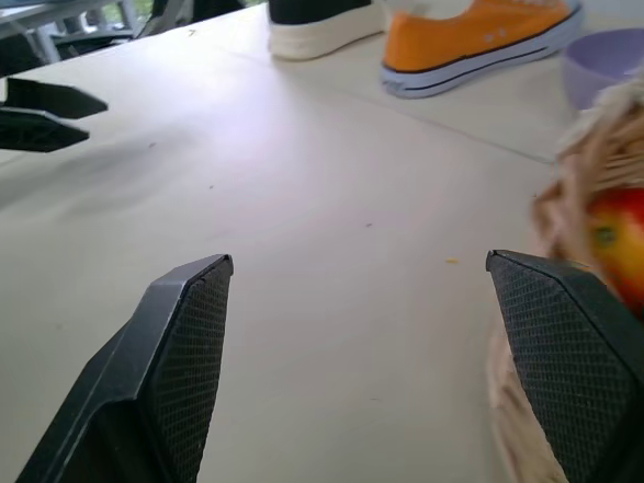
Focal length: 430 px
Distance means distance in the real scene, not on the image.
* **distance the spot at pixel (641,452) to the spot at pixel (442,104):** 0.39 m.
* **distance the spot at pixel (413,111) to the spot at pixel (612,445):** 0.38 m.
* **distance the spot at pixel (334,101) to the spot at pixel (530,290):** 0.40 m.
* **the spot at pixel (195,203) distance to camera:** 0.33 m.
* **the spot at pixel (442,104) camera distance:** 0.41 m.
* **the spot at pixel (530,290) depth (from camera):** 0.08 m.
